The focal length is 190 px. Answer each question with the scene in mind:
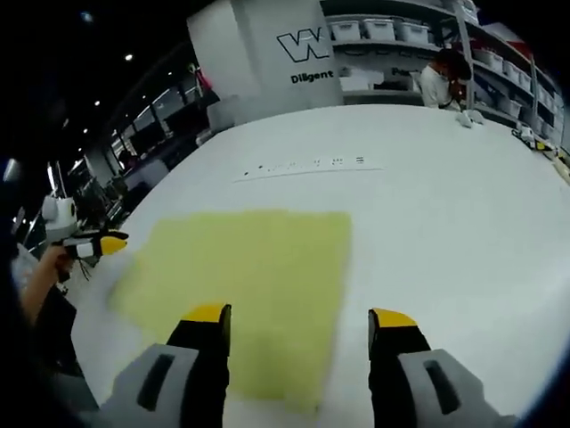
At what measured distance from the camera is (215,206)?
1.036 ft

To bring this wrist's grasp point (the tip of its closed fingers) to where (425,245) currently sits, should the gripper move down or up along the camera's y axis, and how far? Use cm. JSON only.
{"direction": "up", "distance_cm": 3.2}

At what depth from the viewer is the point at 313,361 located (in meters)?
0.118

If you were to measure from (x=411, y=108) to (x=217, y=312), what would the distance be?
895mm

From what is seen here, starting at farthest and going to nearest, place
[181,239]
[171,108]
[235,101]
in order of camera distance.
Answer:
[171,108] → [235,101] → [181,239]

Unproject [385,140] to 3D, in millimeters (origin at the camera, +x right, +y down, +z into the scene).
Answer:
(201, -186, 359)

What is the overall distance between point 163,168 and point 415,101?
2931 mm

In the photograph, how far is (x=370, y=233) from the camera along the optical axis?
196mm

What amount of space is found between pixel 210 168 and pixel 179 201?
0.478 feet

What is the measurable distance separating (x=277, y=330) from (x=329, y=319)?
0.045 metres

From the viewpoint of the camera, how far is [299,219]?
0.768 feet

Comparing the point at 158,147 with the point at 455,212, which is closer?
the point at 455,212

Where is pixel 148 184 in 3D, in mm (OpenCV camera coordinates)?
(-1825, -486, 1766)

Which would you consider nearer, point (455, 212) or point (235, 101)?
point (455, 212)

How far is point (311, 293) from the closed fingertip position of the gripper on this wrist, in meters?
0.034

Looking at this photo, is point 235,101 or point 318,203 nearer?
point 318,203

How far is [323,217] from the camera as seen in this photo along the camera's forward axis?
228mm

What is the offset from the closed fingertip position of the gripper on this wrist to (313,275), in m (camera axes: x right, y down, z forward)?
(0.006, -0.006, 0.045)

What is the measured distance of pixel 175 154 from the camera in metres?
1.718

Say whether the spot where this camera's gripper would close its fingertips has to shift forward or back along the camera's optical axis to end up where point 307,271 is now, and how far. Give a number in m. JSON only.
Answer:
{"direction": "forward", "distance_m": 0.050}

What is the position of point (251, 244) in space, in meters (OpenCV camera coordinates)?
(-0.052, 0.026, 0.220)

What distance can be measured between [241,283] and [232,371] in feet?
0.299

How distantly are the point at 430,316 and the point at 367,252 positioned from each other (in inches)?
3.60

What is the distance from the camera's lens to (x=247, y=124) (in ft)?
2.750

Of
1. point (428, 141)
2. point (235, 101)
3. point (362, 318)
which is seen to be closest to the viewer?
point (362, 318)

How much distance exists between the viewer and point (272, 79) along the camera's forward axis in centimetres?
187.5

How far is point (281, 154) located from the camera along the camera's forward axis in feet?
1.343
